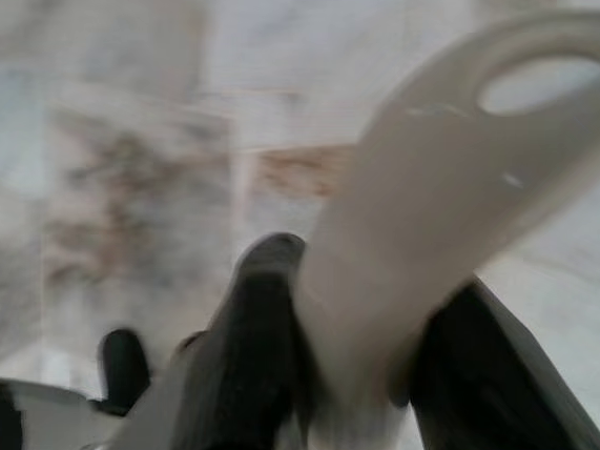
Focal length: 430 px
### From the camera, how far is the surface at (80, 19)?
Approximately 81.2 centimeters.

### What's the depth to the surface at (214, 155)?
Approximately 69.0 centimeters.

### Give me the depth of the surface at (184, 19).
Approximately 78.4 centimeters.

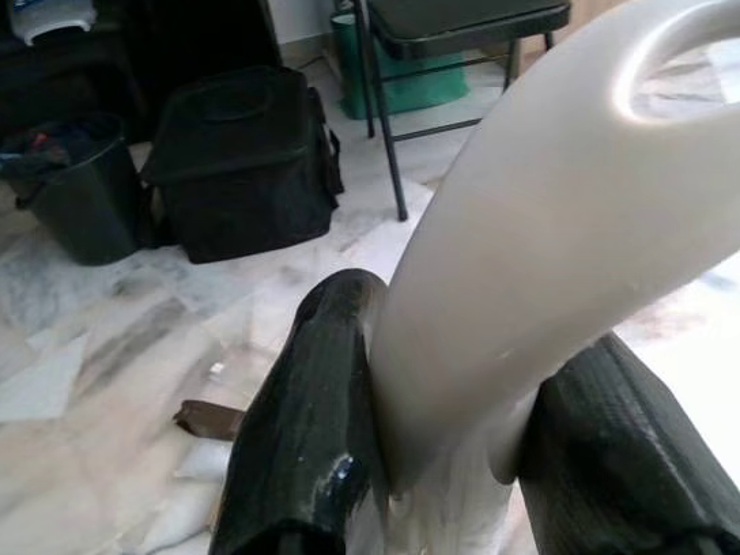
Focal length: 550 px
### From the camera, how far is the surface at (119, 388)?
Approximately 104.1 centimeters.

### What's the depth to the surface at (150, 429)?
Approximately 96.6 centimeters.

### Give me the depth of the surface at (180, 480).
Approximately 88.8 centimeters.

